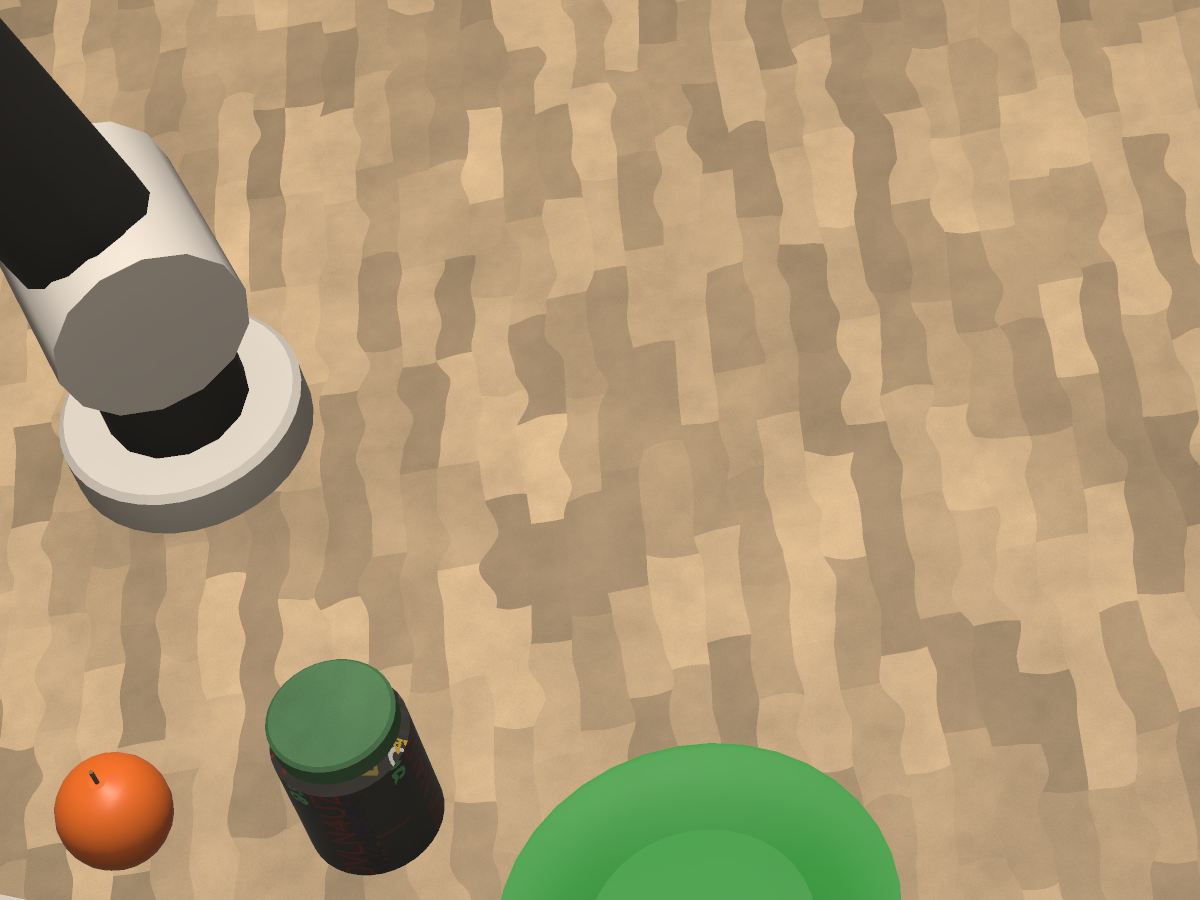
the spot at pixel column 729, row 846 z-depth (m) = 1.50
foreground pick, the jar at column 354, row 767 vs the spot at pixel column 452, row 10 = jar at column 354, row 767
depth to the spot at pixel column 1056, row 446 (m) = 1.62
depth at the spot at pixel column 978, row 807 (m) = 1.49
distance camera to the spot at pixel column 31, row 147 (m) = 1.50
